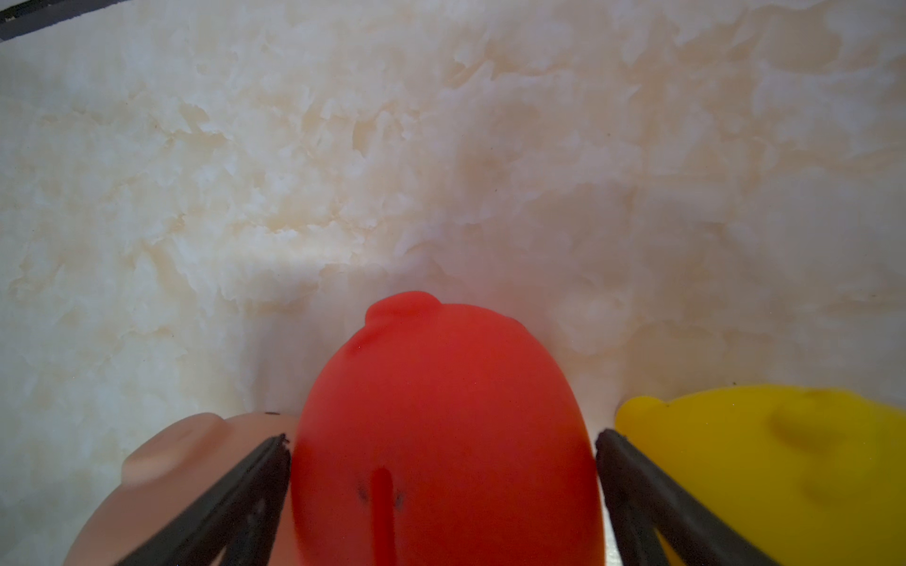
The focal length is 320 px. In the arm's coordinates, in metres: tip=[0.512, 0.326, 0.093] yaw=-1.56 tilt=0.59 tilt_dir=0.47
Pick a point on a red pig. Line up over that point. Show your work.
Red pig: at (441, 417)
Spot straight below the gripper: (443, 453)
Error right in the image ≈ 0.004 m
Error up in the image ≈ 0.015 m
Image right, in the arm's axes = (cos(yaw), sin(yaw)) = (cos(-1.56), sin(-1.56)) = (0.011, -1.000)
Image up, in the arm's axes = (-sin(yaw), cos(yaw)) = (1.000, 0.011)
Move = error right * image right + error up * image up = 0.004 * (0.011, -1.000) + 0.015 * (1.000, 0.011) = (0.015, -0.004) m
New position = tip + move = (0.512, 0.326) + (0.015, -0.004) = (0.527, 0.322) m
Length of the move = sqrt(0.015^2 + (-0.004)^2) = 0.016 m
Lined up already (within 0.02 m)? 0.016 < 0.02, so yes
